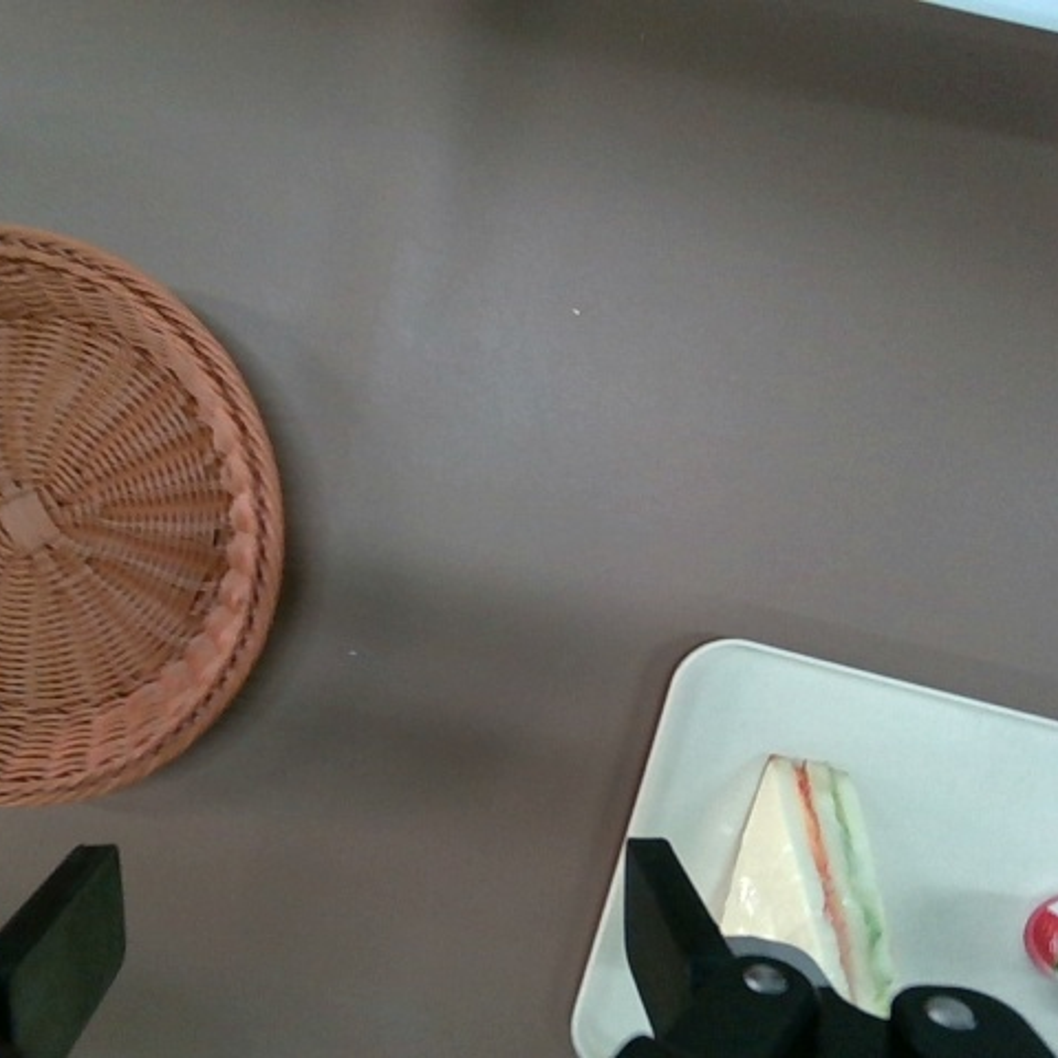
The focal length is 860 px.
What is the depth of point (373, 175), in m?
0.457
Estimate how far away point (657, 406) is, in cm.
46.0
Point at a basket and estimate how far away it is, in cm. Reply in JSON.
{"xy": [1, 501], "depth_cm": 46.9}
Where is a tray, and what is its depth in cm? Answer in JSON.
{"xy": [990, 803], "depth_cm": 46.9}
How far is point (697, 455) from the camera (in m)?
0.461
